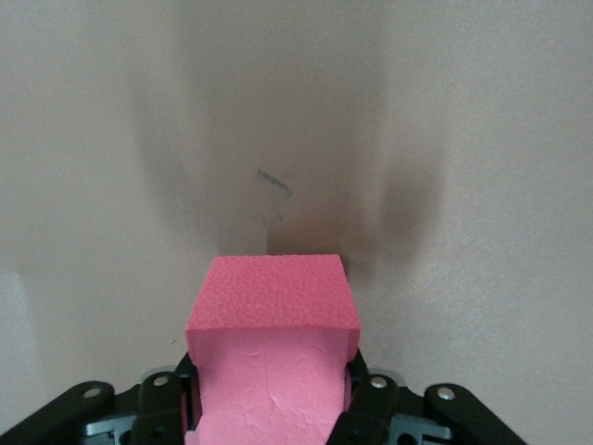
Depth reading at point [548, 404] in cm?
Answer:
17.1 cm
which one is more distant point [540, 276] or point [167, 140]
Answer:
point [167, 140]
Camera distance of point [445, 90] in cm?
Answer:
14.5 cm
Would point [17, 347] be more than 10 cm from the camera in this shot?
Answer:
yep
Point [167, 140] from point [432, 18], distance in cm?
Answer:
13.2 cm
